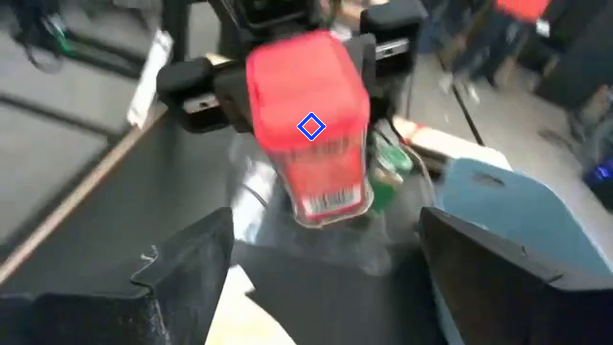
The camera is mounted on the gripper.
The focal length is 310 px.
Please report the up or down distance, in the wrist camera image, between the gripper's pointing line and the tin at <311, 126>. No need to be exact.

3 cm up.

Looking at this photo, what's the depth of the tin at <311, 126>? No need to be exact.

Approx. 12 cm.

